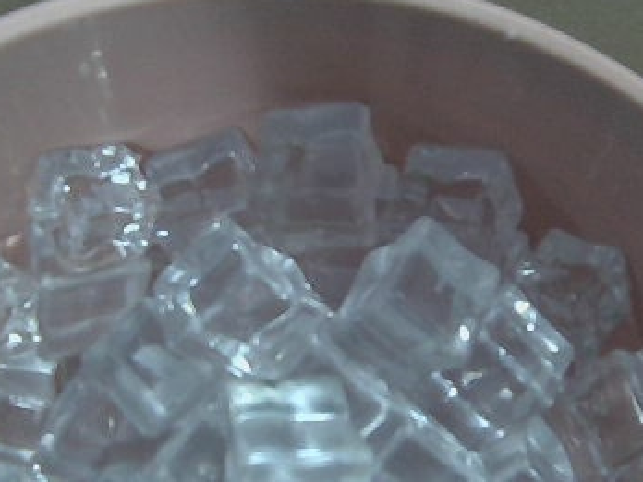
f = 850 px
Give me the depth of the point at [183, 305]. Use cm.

~17.0 centimeters

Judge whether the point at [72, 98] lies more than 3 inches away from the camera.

yes

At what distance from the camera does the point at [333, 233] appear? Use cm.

~17.2 centimeters

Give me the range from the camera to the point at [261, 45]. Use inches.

~5.5 inches

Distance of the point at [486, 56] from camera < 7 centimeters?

no

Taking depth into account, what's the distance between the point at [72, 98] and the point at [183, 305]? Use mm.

~46 millimeters

